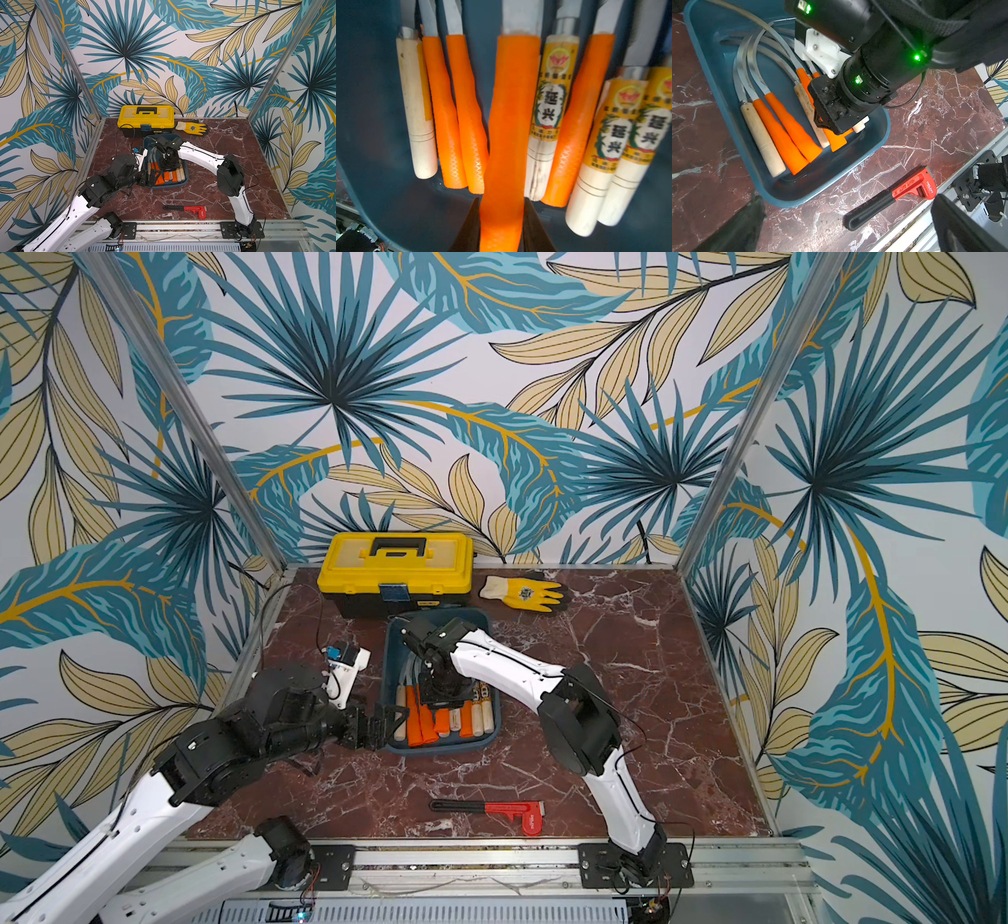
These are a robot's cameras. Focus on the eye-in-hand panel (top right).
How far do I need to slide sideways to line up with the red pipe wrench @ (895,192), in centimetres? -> 9.9 cm to the right
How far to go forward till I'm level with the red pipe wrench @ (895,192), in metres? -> ~0.177 m
